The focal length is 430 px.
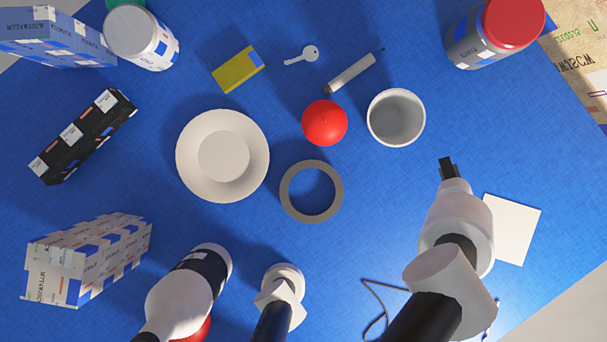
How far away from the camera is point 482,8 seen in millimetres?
552

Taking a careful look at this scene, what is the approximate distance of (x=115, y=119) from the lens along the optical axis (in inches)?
25.95

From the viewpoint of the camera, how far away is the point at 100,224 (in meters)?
0.62

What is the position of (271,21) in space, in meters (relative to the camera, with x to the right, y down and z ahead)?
(-0.050, -0.238, 0.687)

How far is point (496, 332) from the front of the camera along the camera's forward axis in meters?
0.72

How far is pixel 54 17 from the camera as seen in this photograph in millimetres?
519

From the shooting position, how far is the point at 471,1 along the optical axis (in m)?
0.68

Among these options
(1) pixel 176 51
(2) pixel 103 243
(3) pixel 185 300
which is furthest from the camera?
(1) pixel 176 51

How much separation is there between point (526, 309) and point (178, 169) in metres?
0.61

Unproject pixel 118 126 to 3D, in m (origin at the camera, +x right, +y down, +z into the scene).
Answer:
(-0.296, -0.071, 0.689)

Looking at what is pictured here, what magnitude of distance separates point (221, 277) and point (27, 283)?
23.7 centimetres

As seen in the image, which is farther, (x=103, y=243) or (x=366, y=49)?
(x=366, y=49)

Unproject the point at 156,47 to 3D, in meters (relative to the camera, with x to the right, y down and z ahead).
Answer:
(-0.204, -0.170, 0.597)

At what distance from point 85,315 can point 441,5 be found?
77.0 cm

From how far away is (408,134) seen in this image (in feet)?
2.10

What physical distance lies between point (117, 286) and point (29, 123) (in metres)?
0.30

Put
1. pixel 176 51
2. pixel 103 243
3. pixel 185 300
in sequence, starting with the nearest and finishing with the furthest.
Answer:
1. pixel 185 300
2. pixel 103 243
3. pixel 176 51

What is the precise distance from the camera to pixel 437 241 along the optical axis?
409 mm

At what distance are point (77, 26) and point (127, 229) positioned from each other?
0.925 ft

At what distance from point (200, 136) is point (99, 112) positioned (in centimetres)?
15.5

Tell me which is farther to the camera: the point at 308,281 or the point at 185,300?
the point at 308,281

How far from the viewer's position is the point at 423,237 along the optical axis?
1.381 ft

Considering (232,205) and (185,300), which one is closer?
(185,300)
